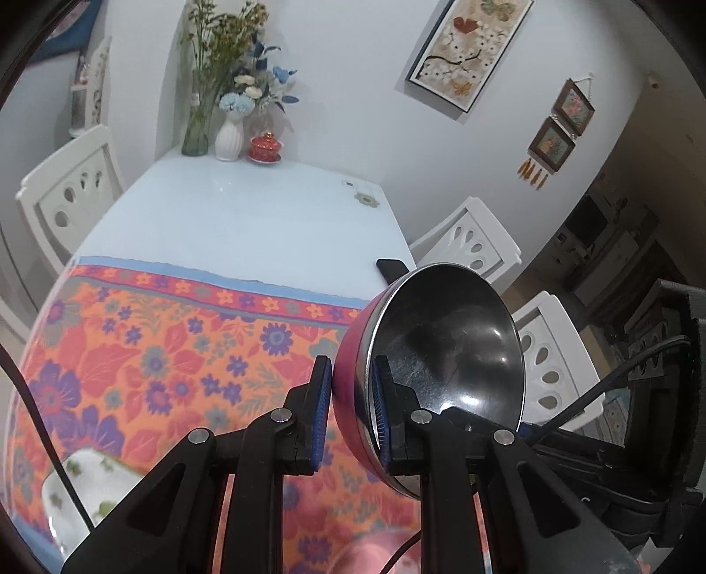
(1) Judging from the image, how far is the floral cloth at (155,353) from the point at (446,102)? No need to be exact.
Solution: Roughly 1068 mm.
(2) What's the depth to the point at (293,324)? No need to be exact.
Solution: Maybe 413 mm.
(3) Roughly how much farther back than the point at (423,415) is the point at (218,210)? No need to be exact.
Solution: The gap is 465 mm.
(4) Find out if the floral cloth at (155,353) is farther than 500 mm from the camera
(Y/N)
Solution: N
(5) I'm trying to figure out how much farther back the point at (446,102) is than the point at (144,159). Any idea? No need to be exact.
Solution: The point at (446,102) sits 173 mm further back.
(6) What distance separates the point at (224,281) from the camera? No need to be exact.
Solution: Approximately 417 mm.
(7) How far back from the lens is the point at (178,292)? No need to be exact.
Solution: It's 365 mm away.
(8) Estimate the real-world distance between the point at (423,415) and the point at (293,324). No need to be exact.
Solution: Just about 354 mm.
